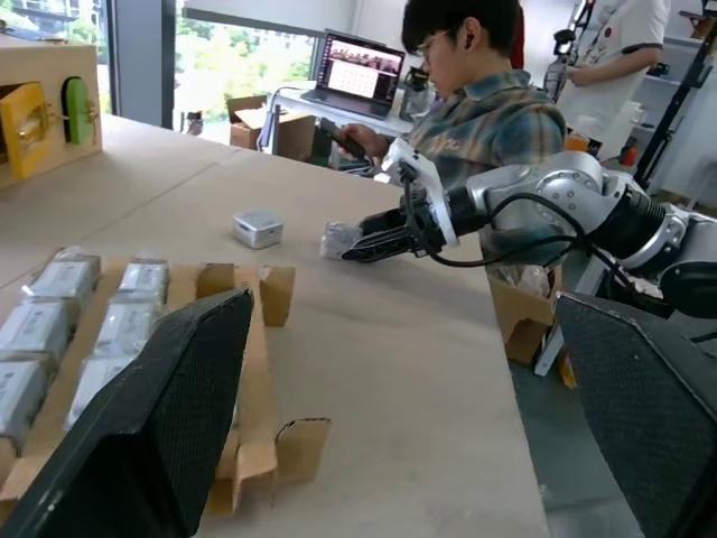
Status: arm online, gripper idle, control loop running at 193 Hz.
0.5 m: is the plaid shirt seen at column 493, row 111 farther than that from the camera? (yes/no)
yes
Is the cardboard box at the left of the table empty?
No, it holds wrapped items.
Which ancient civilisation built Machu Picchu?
The Inca
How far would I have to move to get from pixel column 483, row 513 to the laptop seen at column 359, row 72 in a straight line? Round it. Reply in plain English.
About 1.66 m, straight-line.
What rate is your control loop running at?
My control loop is running at 193 Hz.
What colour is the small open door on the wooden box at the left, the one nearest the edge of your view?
The small open door is yellow.
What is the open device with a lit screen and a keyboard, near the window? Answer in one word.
Laptop
